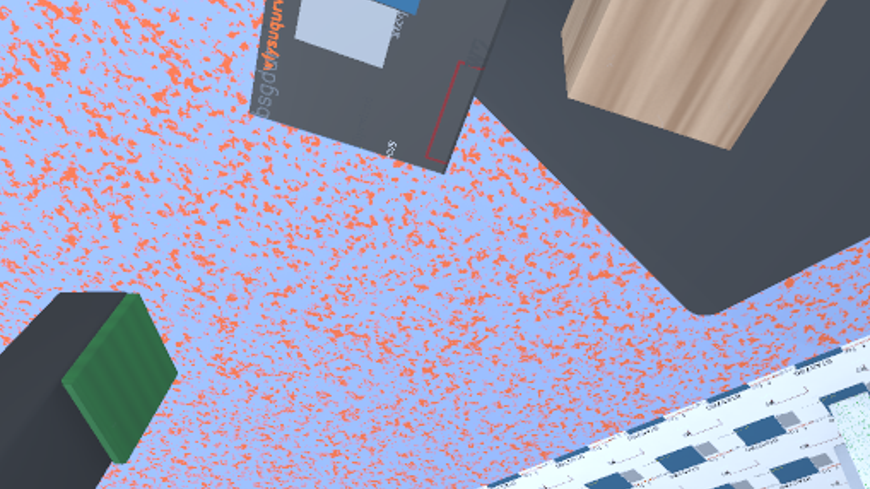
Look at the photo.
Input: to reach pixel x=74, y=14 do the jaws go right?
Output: Nope.
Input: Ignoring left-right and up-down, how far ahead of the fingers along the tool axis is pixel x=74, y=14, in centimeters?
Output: Approx. 14.9 centimeters.
